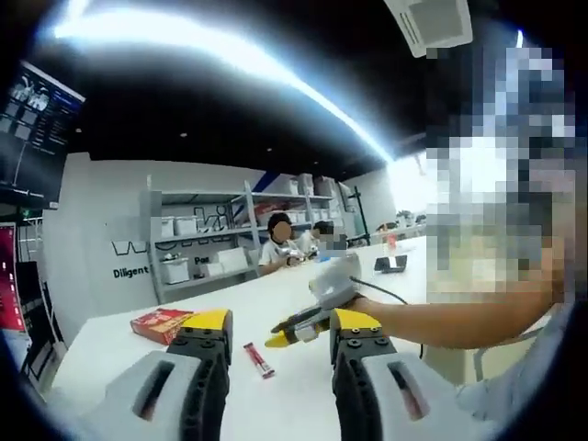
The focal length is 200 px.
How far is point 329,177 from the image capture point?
5.475m

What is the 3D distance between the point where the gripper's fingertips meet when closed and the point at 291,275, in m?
1.261

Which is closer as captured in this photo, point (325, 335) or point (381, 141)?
point (325, 335)

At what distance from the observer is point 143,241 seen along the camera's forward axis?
2.137m

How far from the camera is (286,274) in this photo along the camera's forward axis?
4.628ft

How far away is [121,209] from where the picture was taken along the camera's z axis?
76.38 inches

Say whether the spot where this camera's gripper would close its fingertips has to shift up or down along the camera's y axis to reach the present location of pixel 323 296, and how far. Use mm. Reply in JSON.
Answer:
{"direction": "down", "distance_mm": 68}

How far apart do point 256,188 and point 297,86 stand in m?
2.430

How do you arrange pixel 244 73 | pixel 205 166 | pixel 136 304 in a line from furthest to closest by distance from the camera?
pixel 205 166
pixel 136 304
pixel 244 73

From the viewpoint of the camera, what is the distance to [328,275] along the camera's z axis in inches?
11.57

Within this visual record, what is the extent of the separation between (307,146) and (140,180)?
3.020m

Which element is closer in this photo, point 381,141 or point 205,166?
point 205,166

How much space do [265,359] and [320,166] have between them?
472.2cm

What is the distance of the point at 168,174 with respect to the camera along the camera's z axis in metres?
2.580

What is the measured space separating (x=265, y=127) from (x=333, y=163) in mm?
2496

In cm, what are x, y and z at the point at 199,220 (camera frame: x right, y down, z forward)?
(-138.1, -2.1, 284.5)

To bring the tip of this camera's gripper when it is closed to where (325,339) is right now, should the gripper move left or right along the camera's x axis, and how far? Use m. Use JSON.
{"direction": "right", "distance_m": 0.094}

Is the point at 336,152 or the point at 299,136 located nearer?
the point at 299,136

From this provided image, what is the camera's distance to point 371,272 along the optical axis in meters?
0.907

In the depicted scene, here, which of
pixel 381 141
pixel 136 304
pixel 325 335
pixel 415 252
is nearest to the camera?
pixel 325 335

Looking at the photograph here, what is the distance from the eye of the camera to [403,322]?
221 mm

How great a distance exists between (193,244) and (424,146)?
5595 mm

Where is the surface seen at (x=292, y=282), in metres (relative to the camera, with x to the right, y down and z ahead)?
(0.028, 0.351, 1.100)

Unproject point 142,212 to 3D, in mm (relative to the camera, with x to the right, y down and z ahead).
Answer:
(-2045, -135, 2189)

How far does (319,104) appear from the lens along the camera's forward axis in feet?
7.803

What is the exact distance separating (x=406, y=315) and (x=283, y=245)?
173.6cm

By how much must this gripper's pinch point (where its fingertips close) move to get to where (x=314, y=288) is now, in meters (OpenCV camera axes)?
(0.047, 0.058, 0.179)
